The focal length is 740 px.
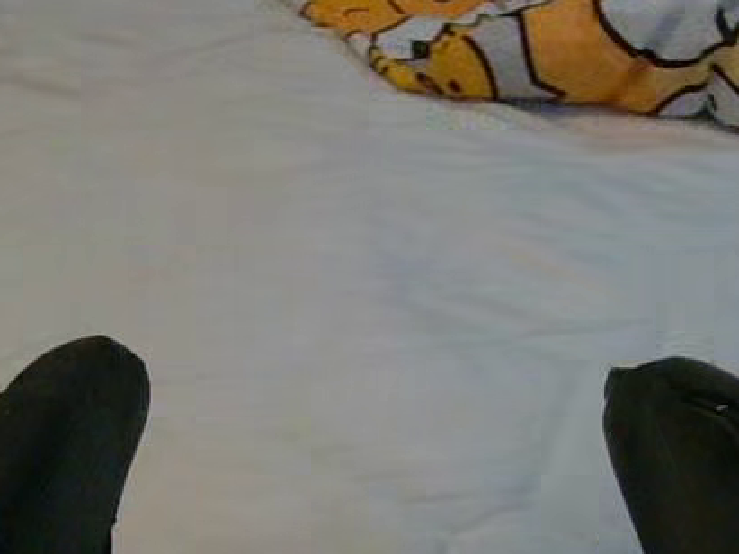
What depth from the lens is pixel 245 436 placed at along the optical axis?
0.317 meters

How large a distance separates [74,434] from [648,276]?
0.385 meters

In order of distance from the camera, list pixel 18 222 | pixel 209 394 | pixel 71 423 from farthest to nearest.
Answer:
pixel 18 222, pixel 209 394, pixel 71 423

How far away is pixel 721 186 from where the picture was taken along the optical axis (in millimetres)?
482

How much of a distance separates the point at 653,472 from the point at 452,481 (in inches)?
8.80

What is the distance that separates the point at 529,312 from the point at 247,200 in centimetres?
19.8

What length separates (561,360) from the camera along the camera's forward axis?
1.184 ft

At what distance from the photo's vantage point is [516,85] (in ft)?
1.891

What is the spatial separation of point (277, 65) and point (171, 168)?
19.7cm

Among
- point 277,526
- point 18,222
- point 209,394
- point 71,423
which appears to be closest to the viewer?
point 71,423

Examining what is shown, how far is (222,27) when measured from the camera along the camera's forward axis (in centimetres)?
76.2

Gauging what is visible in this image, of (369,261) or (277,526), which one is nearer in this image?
(277,526)

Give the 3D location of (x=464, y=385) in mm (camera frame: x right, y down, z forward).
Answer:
(44, 52, 346)

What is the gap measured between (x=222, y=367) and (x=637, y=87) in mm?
375

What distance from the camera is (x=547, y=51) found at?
0.559 metres

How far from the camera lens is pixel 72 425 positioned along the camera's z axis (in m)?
0.073

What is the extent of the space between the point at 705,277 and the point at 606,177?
0.110 metres

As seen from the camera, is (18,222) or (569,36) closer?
(18,222)

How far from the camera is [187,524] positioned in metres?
0.282

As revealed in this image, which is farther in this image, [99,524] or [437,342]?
[437,342]

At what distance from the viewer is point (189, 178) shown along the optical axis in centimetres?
50.6

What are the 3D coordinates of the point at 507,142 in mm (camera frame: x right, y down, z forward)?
(97, -93, 536)

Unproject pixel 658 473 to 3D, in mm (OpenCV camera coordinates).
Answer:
(34, 24, 89)
